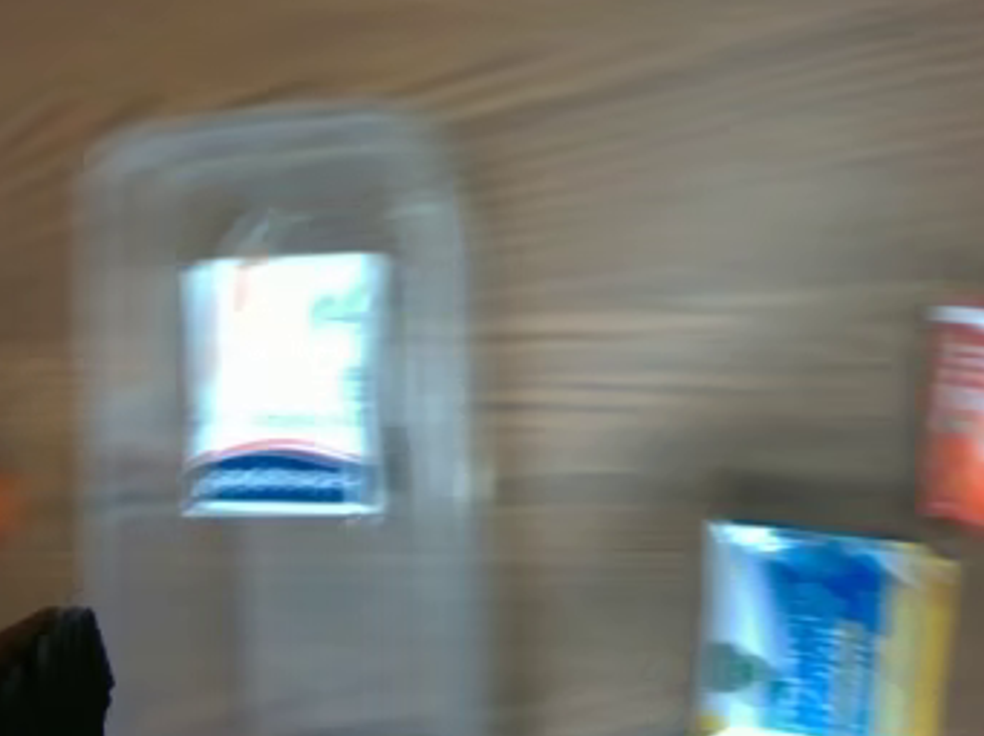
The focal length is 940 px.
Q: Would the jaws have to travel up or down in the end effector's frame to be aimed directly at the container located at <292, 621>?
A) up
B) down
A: B) down
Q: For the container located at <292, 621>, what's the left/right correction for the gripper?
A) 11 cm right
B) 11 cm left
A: B) 11 cm left
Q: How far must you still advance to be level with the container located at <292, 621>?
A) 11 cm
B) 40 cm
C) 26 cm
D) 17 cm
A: C) 26 cm
